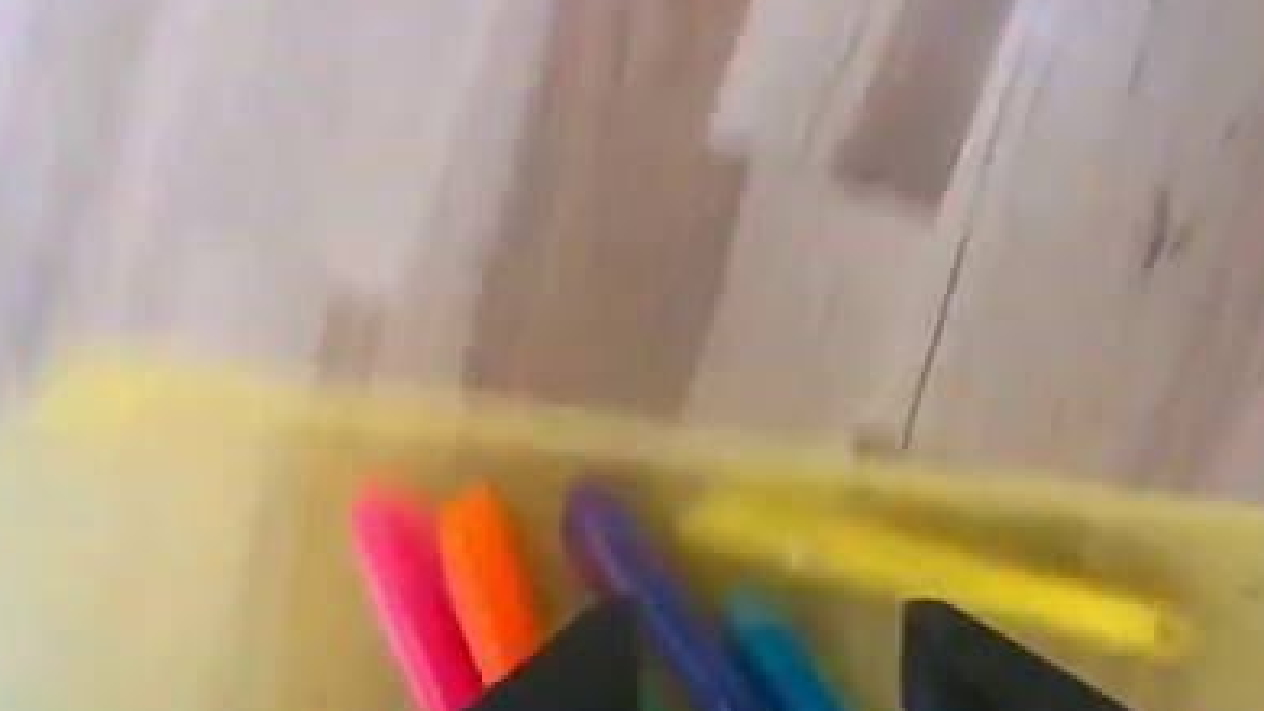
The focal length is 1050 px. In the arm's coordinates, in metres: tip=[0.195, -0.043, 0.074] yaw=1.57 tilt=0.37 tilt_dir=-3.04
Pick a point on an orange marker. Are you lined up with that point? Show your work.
Orange marker: at (476, 541)
Where the gripper would land: (772, 586)
Offset right in the picture: about -0.049 m
Offset up in the picture: about 0.009 m
Picture right, in the arm's axes = (cos(yaw), sin(yaw)) = (cos(1.57), sin(1.57)) = (0.001, 1.000)
Picture up, in the arm's axes = (-sin(yaw), cos(yaw)) = (-1.000, 0.001)
Move = offset right * picture right + offset up * picture up = -0.049 * (0.001, 1.000) + 0.009 * (-1.000, 0.001) = (-0.009, -0.049) m
Target = tip + move = (0.195, -0.043) + (-0.009, -0.049) = (0.186, -0.092) m
Length of the move = sqrt((-0.009)^2 + (-0.049)^2) = 0.050 m
Lined up (within 0.02 m)? 0.050 >= 0.02, so no
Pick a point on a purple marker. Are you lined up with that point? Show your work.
Purple marker: at (612, 557)
Where the gripper would land: (772, 586)
Offset right in the picture: about -0.028 m
Offset up in the picture: about 0.005 m
Picture right, in the arm's axes = (cos(yaw), sin(yaw)) = (cos(1.57), sin(1.57)) = (0.001, 1.000)
Picture up, in the arm's axes = (-sin(yaw), cos(yaw)) = (-1.000, 0.001)
Move = offset right * picture right + offset up * picture up = -0.028 * (0.001, 1.000) + 0.005 * (-1.000, 0.001) = (-0.005, -0.028) m
Target = tip + move = (0.195, -0.043) + (-0.005, -0.028) = (0.190, -0.071) m
Length of the move = sqrt((-0.005)^2 + (-0.028)^2) = 0.028 m
Lined up (within 0.02 m)? 0.028 >= 0.02, so no
